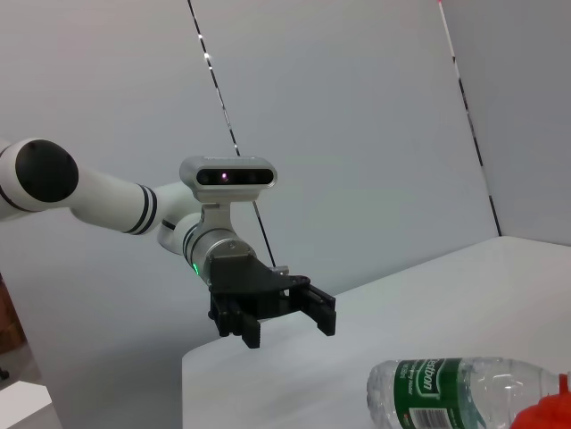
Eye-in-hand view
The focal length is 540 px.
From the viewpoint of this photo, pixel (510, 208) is 36.2 inches away.
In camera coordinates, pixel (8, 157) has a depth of 19.2 inches.
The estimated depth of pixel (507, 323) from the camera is 24.6 inches.
